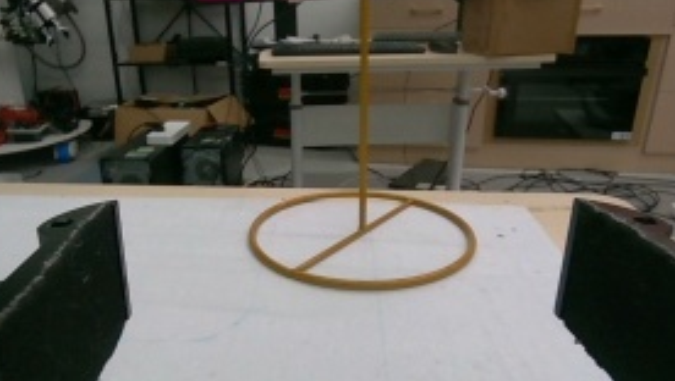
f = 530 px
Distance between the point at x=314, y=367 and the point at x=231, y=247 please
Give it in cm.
13.8
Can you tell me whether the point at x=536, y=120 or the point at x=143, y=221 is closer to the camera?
point at x=143, y=221
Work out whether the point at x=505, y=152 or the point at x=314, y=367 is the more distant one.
point at x=505, y=152
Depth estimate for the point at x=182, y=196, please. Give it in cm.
46.3
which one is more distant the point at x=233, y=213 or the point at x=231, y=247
point at x=233, y=213
